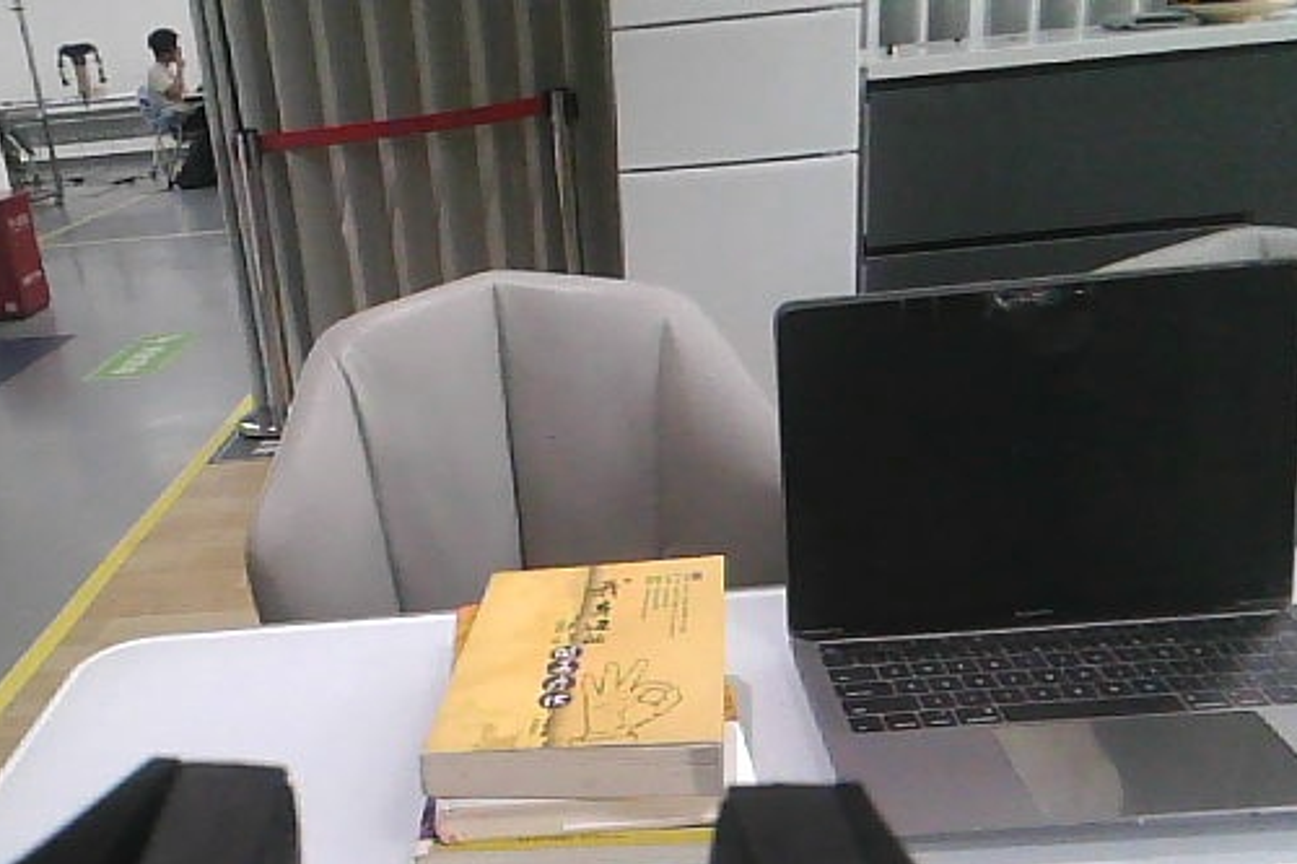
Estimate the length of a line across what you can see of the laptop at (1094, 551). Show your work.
Physical span: about 29.5 cm
Edge pixels: (790, 578), (1289, 535)
Span in pixels = sqrt((1289 - 790)^2 + (578 - 535)^2) = 501 px
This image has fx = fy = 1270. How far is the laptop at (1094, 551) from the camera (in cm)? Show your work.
Distance = focal length * physical span / span in pixels = 1270 * 29.5 / 501 = 74.8 cm
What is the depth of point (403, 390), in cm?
112.9
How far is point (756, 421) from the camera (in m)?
1.080
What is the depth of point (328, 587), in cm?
107.3
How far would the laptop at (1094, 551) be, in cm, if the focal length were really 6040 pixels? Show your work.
Distance = focal length * physical span / span in pixels = 6040 * 29.5 / 501 = 355.6 cm
